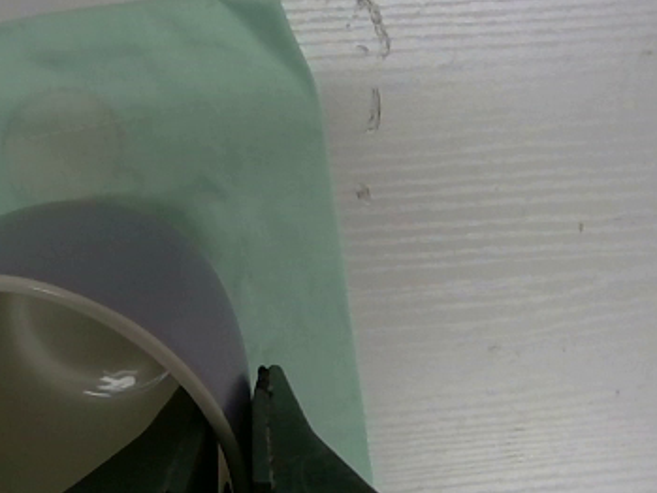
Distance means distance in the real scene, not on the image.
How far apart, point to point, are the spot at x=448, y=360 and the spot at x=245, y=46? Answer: 10.5 cm
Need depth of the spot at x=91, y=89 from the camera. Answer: 19.7 cm
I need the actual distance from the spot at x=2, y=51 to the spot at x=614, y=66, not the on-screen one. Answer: 16.1 cm
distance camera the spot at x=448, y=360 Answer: 21.9 cm
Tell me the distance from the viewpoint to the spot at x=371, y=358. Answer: 21.8 cm
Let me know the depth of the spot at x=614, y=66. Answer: 20.2 cm
